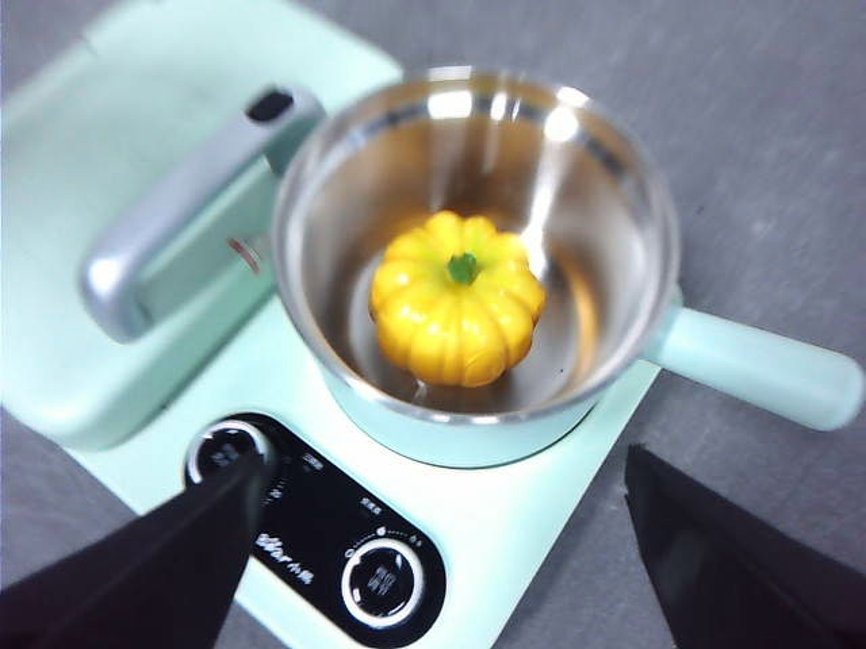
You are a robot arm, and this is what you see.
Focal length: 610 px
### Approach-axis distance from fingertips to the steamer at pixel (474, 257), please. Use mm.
149

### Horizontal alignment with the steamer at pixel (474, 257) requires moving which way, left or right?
right

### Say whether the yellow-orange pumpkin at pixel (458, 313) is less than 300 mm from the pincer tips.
yes

